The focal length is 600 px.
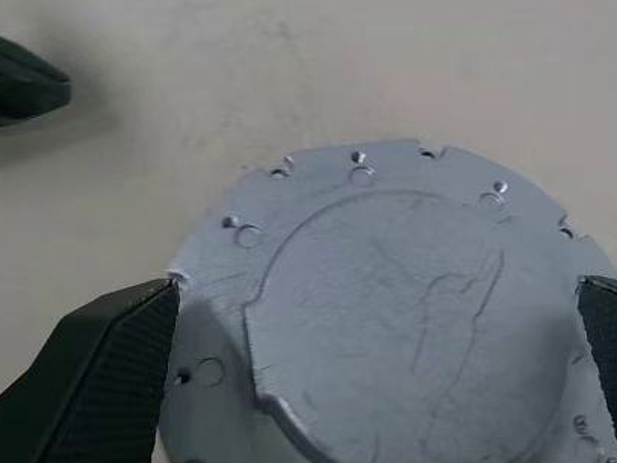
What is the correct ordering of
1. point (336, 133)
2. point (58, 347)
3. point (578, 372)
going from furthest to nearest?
point (336, 133) → point (578, 372) → point (58, 347)

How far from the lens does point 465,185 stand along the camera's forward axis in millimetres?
117

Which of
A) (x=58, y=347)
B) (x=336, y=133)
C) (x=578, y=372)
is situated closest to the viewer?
(x=58, y=347)

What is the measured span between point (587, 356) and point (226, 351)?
6.2 centimetres

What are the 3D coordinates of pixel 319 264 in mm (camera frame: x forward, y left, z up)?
(102, -2, -6)

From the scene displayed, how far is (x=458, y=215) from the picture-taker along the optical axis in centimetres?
10.9

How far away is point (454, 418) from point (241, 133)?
5.03 inches

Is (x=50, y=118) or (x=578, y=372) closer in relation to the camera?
(x=578, y=372)

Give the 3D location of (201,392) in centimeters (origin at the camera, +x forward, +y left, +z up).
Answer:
(9.4, 1.7, -2.5)

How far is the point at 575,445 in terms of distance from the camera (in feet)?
0.340

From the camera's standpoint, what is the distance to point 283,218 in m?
0.110

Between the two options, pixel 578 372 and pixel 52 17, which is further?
pixel 52 17

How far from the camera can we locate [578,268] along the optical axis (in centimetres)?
10.9

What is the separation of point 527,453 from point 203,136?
5.41 inches

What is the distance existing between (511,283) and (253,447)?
0.051 meters

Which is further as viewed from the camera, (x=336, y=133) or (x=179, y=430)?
(x=336, y=133)

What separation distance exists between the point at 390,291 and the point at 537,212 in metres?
0.037

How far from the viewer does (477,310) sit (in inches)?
3.90

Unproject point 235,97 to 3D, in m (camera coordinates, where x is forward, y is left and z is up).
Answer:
(0.206, 0.025, 0.046)

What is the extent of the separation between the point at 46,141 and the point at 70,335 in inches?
5.50

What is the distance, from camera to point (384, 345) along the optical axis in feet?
0.312

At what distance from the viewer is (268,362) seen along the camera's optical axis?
0.093 meters

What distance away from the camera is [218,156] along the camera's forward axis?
190 mm
